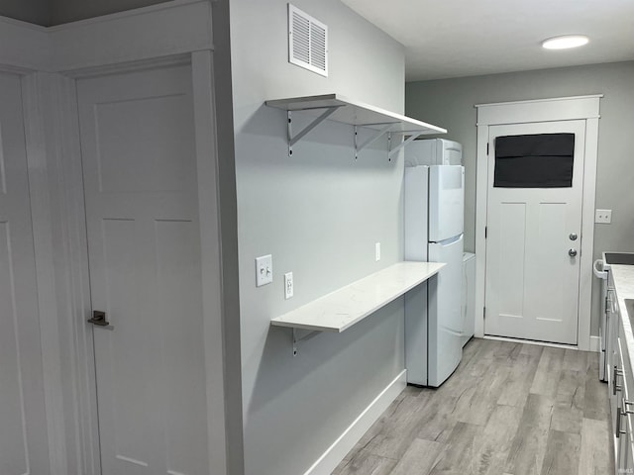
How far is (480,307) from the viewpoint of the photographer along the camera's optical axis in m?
4.96

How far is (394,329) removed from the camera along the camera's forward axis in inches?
144

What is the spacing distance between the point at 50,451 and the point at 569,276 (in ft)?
13.4

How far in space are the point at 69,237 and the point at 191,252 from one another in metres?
0.62

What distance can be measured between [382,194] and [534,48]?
1.60 m

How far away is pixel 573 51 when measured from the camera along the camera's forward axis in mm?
3943

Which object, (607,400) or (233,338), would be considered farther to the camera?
(607,400)

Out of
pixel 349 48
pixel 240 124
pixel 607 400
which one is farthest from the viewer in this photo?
pixel 607 400

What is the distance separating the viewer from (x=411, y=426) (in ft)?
10.7

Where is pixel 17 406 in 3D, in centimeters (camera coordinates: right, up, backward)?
(-132, -74, -236)

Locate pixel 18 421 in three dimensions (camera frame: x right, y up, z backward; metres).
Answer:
(-1.32, -0.81, -2.36)

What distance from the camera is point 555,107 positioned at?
451cm

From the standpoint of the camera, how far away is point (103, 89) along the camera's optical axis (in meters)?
2.31

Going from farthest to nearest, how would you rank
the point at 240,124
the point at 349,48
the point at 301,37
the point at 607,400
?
the point at 607,400 > the point at 349,48 > the point at 301,37 > the point at 240,124

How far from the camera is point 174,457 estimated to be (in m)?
2.37

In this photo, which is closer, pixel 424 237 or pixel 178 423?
pixel 178 423

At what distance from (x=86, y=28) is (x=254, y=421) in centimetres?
175

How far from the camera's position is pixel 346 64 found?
287cm

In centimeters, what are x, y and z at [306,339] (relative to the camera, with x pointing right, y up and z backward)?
(-5, -48, -252)

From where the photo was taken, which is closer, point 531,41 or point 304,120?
point 304,120

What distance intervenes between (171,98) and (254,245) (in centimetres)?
69

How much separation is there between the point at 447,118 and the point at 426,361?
7.59ft

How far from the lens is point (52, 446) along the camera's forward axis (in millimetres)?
2457
